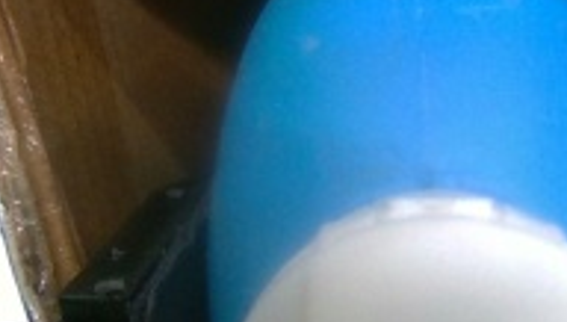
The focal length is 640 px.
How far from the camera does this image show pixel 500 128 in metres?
0.068

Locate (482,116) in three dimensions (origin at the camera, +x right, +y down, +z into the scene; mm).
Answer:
(22, -5, 68)

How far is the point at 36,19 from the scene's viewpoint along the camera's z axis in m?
0.089

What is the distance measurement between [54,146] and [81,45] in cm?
1.9

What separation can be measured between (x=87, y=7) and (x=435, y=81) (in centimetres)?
5.8

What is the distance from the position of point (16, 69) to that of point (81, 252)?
2.4 centimetres

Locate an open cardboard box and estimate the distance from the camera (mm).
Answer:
(81,72), 97 mm

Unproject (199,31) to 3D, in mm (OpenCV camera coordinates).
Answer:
(-18, -29, 146)

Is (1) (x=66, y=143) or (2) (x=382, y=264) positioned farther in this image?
(1) (x=66, y=143)

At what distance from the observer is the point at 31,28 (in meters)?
0.087

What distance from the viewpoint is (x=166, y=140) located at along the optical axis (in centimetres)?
11.9

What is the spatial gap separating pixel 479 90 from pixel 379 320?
0.029 meters

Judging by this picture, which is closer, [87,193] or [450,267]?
[450,267]

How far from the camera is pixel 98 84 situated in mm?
101

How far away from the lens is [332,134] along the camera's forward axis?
71mm

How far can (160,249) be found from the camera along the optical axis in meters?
0.077

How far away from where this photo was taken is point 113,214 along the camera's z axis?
0.278 ft
